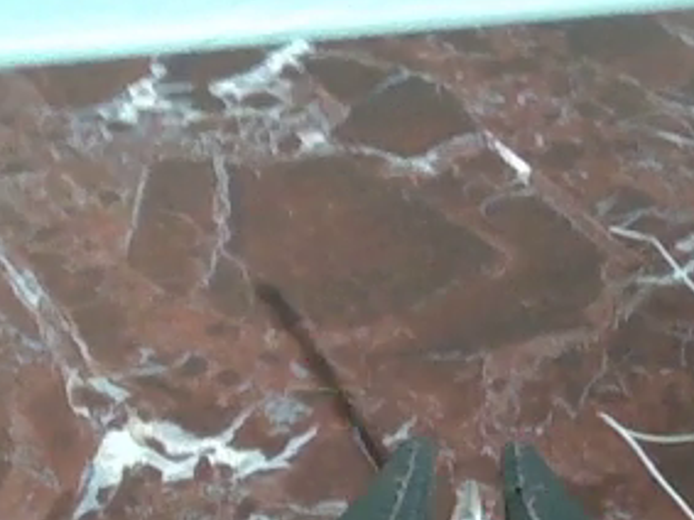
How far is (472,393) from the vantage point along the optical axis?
0.41m

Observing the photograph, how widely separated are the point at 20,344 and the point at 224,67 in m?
0.25

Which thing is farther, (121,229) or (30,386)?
(121,229)

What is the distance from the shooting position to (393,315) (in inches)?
17.66

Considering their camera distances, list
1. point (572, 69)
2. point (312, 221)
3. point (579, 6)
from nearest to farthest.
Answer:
point (312, 221), point (572, 69), point (579, 6)

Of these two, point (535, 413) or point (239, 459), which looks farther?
point (535, 413)

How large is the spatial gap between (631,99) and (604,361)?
0.27 meters

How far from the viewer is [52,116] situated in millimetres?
541

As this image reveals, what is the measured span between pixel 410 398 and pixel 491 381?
0.130 ft

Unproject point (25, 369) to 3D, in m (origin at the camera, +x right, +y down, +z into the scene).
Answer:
(-0.128, 0.045, 0.401)

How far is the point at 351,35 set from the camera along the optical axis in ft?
2.15

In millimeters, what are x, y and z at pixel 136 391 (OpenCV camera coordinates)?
(-84, 54, 398)

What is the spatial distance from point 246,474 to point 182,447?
27 millimetres

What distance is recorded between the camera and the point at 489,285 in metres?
0.47

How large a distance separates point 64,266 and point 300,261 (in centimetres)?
10.6

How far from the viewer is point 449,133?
1.895ft

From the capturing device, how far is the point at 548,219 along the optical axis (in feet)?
1.71

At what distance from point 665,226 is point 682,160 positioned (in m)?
0.08

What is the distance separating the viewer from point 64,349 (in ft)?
1.35

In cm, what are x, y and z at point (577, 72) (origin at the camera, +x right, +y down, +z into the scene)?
(16.0, -12.9, 66.0)

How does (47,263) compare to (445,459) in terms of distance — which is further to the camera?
(47,263)

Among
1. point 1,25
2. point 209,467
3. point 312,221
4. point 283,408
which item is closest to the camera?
point 209,467

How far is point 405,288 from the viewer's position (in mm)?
464
